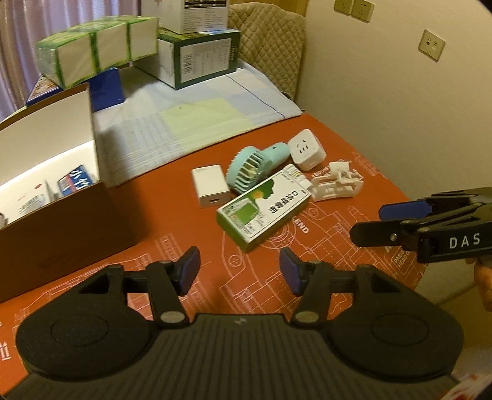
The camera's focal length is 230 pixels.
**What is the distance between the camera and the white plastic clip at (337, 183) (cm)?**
Around 29.3 cm.

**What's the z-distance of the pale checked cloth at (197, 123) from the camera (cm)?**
It's roughly 39.1 cm from the lens.

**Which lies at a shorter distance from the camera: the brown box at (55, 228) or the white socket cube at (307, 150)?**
That would be the brown box.

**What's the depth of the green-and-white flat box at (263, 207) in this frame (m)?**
It's roughly 0.259 m from the lens.

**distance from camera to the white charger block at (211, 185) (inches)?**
It's roughly 11.0 in from the lens.

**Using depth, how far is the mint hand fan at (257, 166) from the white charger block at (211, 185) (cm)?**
Estimated: 6.1 cm.

